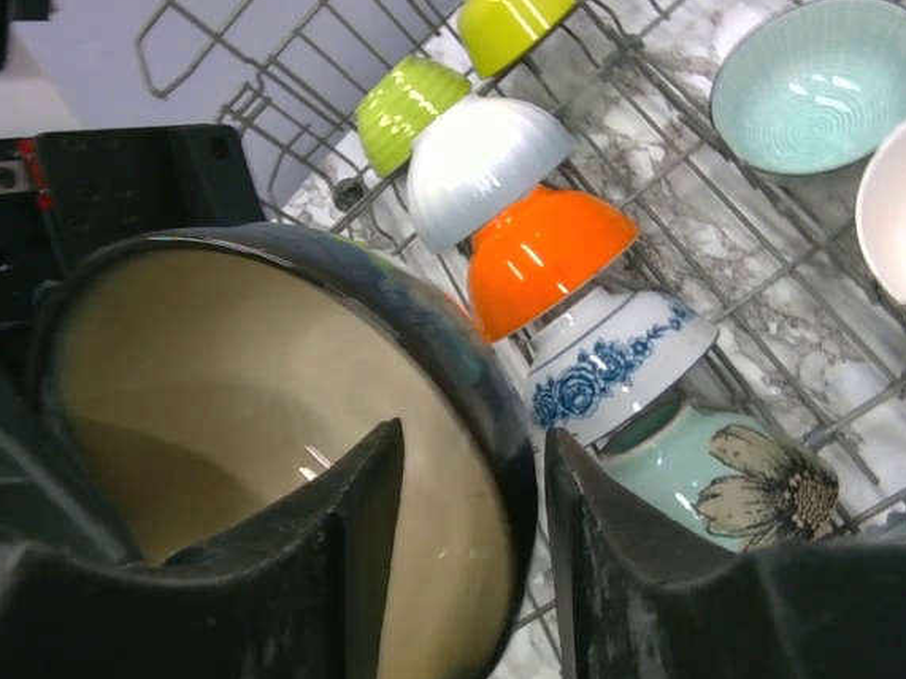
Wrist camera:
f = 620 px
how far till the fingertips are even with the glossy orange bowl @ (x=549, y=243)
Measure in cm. Roughly 18.6 cm
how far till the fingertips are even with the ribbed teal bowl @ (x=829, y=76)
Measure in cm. Roughly 27.9 cm
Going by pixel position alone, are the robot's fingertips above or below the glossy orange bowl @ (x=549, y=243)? Below
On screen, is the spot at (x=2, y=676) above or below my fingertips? Below
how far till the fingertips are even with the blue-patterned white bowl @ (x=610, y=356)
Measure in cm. Roughly 11.0 cm
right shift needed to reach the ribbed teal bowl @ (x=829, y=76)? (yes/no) Yes
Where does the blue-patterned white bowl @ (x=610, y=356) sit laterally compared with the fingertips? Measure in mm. Right: 59 mm
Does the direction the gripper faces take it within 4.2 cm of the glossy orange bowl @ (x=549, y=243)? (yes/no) No
